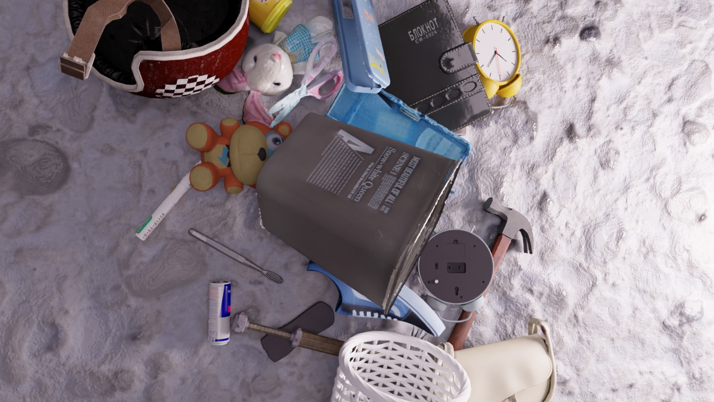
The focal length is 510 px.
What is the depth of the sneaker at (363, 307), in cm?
81.5
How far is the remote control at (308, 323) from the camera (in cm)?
82.3
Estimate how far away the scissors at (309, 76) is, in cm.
76.3
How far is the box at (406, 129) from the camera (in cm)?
78.8
